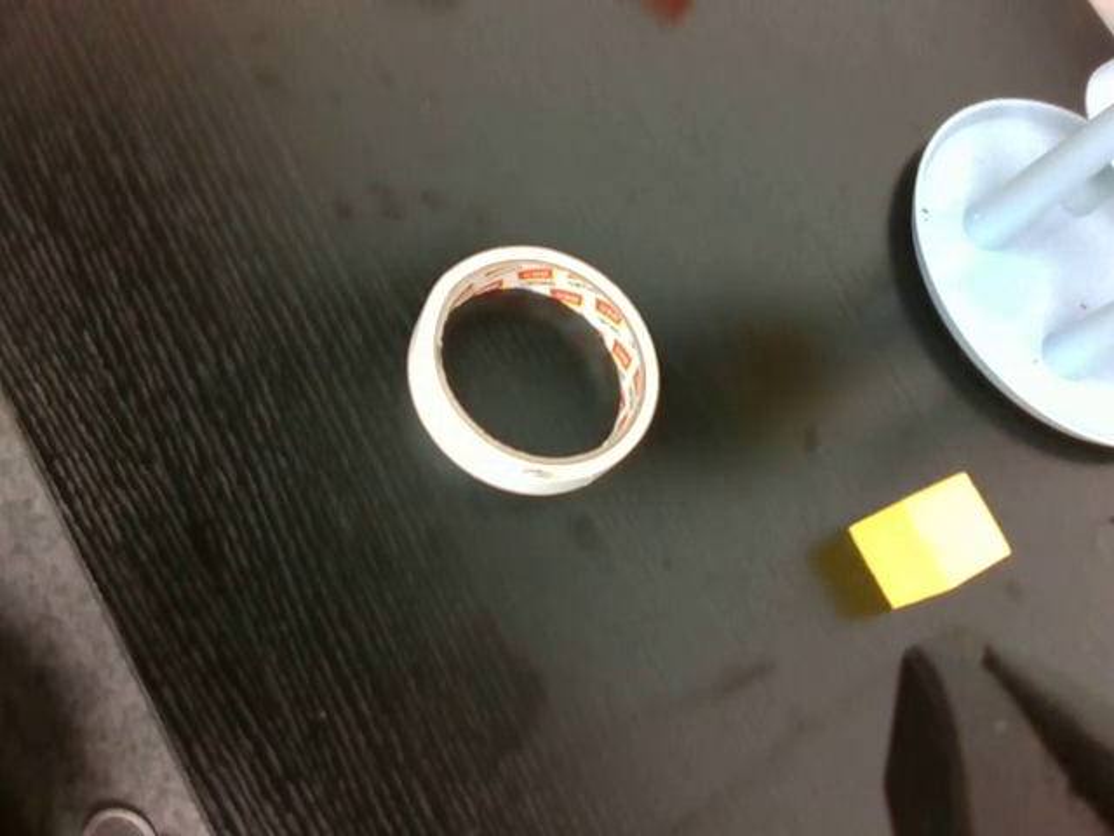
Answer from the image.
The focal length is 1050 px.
Prompt: After applying np.flipud to the image, which would appear higher, the yellow block at pixel (923, 547) or the tape roll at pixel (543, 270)? Answer in JSON.
Response: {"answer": "the yellow block"}

Prompt: If you convert top-origin pixel y to y-up coordinates using y' = height - y, which has the larger y', the yellow block at pixel (923, 547) or the tape roll? Answer in JSON.
Response: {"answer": "the tape roll"}

Prompt: Which image half, right or left, should the arm drop a lid in so it is on the other side from the yellow block at pixel (923, 547)? Answer in JSON.
Response: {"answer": "left"}

Prompt: Panning which way, left or right, would carry the yellow block at pixel (923, 547) out of view before it ever reaches the centre? Answer in JSON.
Response: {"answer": "left"}

